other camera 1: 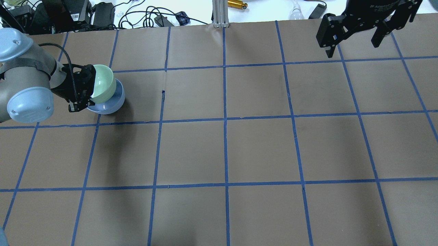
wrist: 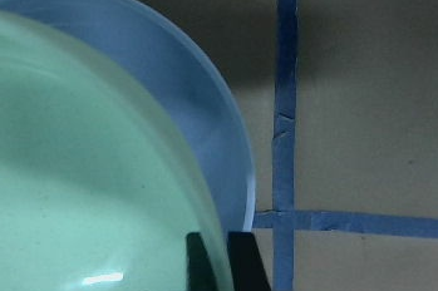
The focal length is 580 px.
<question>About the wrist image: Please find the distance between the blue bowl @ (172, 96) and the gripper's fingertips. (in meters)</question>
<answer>around 0.105 meters</answer>
